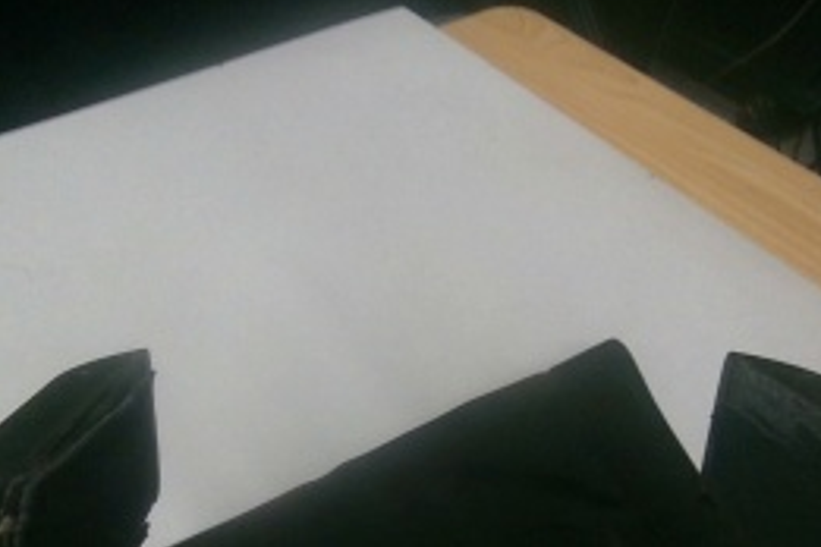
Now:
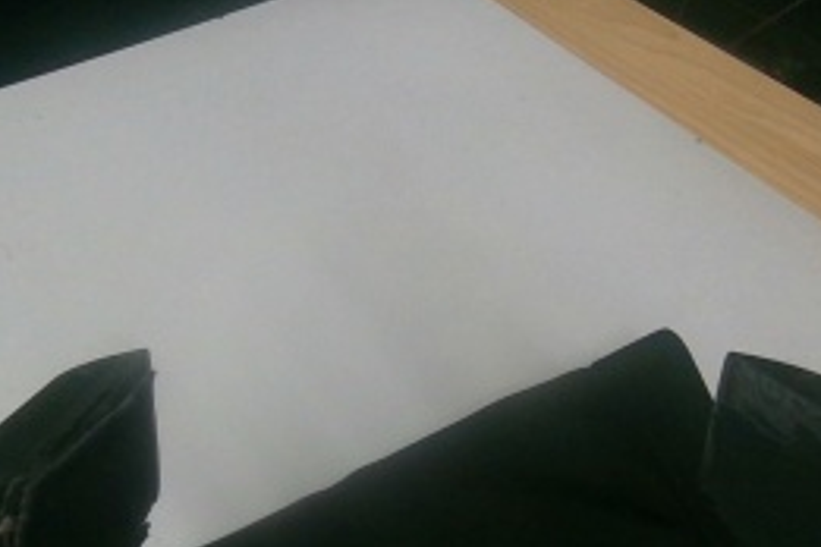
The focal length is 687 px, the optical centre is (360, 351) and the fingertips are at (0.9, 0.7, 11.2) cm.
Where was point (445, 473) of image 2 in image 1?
[420, 465]
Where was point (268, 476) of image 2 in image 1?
[262, 470]
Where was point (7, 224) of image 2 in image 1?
[28, 251]
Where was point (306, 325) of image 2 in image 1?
[297, 336]
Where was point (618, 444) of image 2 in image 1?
[571, 439]
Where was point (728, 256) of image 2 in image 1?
[673, 277]
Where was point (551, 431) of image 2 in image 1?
[513, 428]
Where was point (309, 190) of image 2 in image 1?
[301, 219]
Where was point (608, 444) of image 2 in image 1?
[563, 439]
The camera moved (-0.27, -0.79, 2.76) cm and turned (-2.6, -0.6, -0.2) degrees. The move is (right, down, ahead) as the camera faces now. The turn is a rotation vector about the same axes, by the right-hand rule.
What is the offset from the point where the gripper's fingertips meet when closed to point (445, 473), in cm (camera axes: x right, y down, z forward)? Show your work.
In image 1: (420, 465)
Lens distortion: small
With the camera's turn undone = (420, 465) rotated by (2.6, 0.6, 0.2) degrees = (427, 433)
Disparity in y = 433 - 473 = -40 px
Pixels from centre = 433 - 351 = 82 px
Depth = (focal length * move down - pixels from centre * move ahead) / disparity = (687 * (-0.79) - 82 * 2.76) / (-40) = (-542.73 - 226.32) / (-40) = -769.05 / (-40) = 19.2 cm
Right of the camera = (x - centre x) * depth / focal length = (445 - 360) * 19.2 / 687 = 2.4 cm
Down from the camera = (y - centre y) * depth / focal length = (473 - 351) * 19.2 / 687 = 3.4 cm
Offset = (right, down, depth) - fingertips = (2.4, 3.4, 19.2) - (0.9, 0.7, 11.2) = (1.5, 2.7, 8.0) cm
Between the fingers? no
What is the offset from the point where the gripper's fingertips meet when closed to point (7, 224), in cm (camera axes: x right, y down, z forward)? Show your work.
In image 1: (28, 251)
Lens distortion: small
With the camera's turn undone = (28, 251) rotated by (2.6, 0.6, 0.2) degrees = (35, 218)
Disparity in x = 35 - 7 = 28 px
Pixels from centre = 35 - 360 = -325 px
Depth = (focal length * move right - pixels from centre * move ahead) / disparity = (687 * (-0.27) - (-325) * 2.76) / 28 = (-185.49 - (-897)) / 28 = 711.51 / 28 = 25.4 cm
Right of the camera = (x - centre x) * depth / focal length = (7 - 360) * 25.4 / 687 = -13.1 cm
Down from the camera = (y - centre y) * depth / focal length = (224 - 351) * 25.4 / 687 = -4.7 cm
Offset = (right, down, depth) - fingertips = (-13.1, -4.7, 25.4) - (0.9, 0.7, 11.2) = (-14.0, -5.4, 14.2) cm
Between the fingers? no
